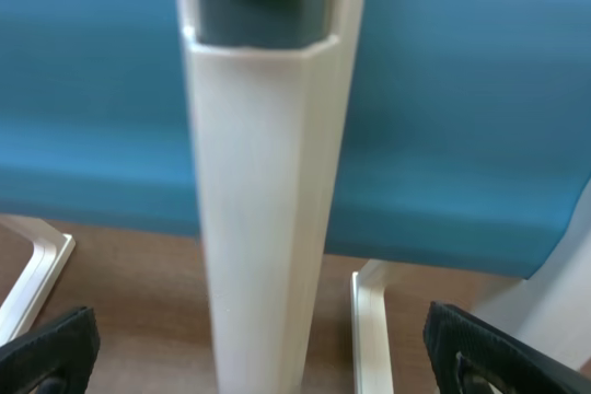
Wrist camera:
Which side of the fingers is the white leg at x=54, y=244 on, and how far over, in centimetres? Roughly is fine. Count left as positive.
19
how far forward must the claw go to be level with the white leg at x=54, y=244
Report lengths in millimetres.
183
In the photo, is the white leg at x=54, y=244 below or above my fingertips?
above
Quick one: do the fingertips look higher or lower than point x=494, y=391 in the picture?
higher
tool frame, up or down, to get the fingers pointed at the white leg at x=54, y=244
down
